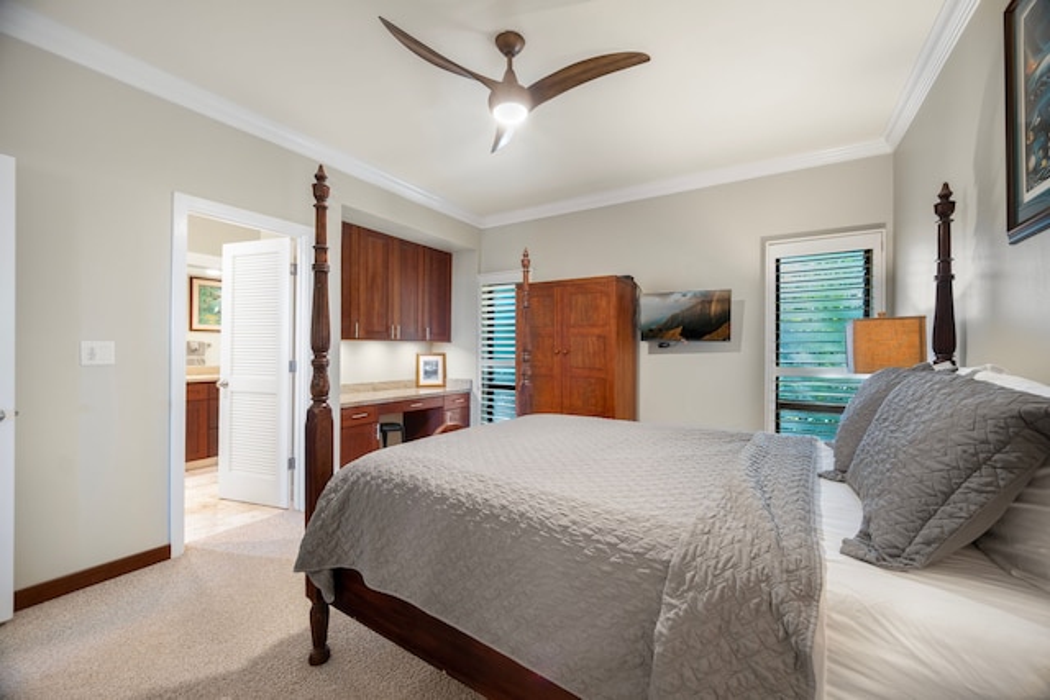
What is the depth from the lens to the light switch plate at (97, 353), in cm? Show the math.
Edges: (79, 352), (115, 352)
Real size across the line of sight ~ 19.0 cm
Size in the image = 115 - 79 = 36 px
Focal length ~ 440 px
Distance = focal length * real size / size in the image = 440 * 19.0 / 36 = 232.2 cm
